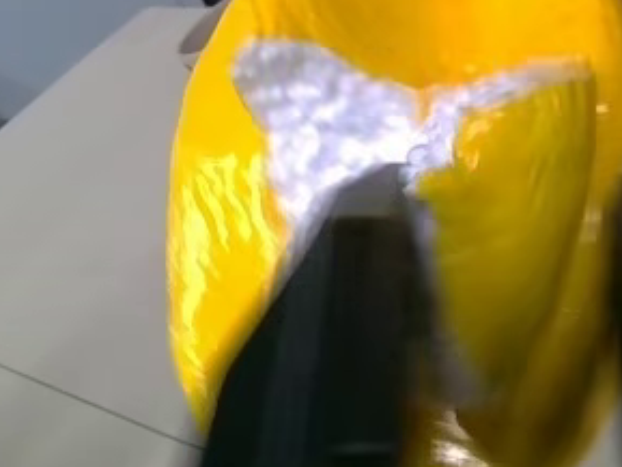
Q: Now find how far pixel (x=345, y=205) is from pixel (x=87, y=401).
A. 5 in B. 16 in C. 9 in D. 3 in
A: B
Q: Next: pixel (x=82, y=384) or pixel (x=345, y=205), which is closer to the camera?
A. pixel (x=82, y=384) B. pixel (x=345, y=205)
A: B
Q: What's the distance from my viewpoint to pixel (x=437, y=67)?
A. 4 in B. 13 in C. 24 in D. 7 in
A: A
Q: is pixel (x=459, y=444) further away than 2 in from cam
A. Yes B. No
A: A
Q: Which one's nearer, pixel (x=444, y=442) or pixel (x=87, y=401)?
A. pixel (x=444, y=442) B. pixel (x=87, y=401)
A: A
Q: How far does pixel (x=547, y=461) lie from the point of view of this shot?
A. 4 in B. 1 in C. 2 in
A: A
